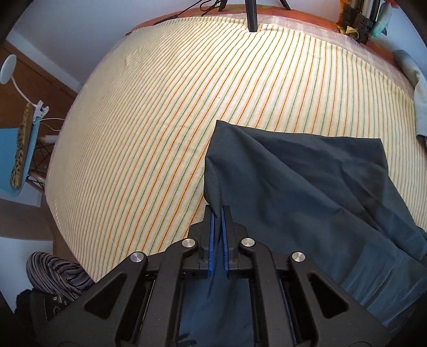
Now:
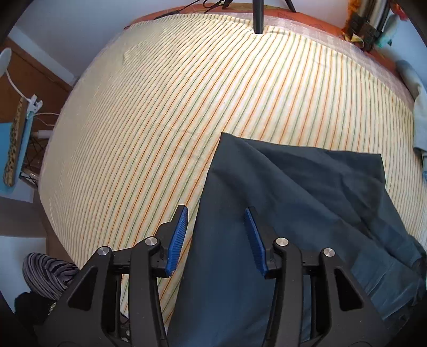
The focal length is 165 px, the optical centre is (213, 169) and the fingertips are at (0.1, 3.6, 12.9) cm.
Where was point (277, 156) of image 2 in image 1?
[272, 143]
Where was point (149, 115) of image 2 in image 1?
[148, 113]
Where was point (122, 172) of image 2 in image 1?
[123, 169]
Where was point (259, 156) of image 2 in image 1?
[254, 143]
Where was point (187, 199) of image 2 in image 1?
[183, 191]
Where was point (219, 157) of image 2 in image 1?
[213, 146]
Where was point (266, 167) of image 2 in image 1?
[261, 155]
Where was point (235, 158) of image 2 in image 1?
[228, 145]
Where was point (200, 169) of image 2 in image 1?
[196, 161]
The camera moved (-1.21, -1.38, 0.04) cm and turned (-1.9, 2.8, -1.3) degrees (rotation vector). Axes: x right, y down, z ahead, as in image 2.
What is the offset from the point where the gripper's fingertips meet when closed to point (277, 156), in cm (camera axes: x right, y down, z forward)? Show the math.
Same point in image 1: (272, 143)
Lens distortion: small
Without the rotation = (272, 143) rotated by (1.9, -2.8, 1.3) degrees = (264, 139)
Shift in y = 139 - 156 = -17 px
Pixels from centre = 139 - 169 = -30 px
Depth = (focal length * move down - pixels from centre * move ahead) / shift = (165 * (-1.38) - (-30) * 0.04) / (-17) = (-227.7 - (-1.2)) / (-17) = -226.5 / (-17) = 13.3 cm
Right of the camera ~ 5.4 cm
Down from the camera ~ -1.2 cm
Offset = (right, down, depth) - fingertips = (5.4, -1.2, 13.3) - (0.1, 3.6, 12.9) = (5.3, -4.8, 0.4) cm
Would the fingertips close on that exact spot? no
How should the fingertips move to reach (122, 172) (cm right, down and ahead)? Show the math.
Same point in image 1: (123, 169)
Lens distortion: too large to triangulate
Depth ~ 18.6 cm
Right of the camera ~ -11.5 cm
Down from the camera ~ 0.4 cm
Offset = (right, down, depth) - fingertips = (-11.5, 0.4, 18.6) - (0.1, 3.6, 12.9) = (-11.6, -3.2, 5.7) cm
Would the fingertips close on that exact spot? no
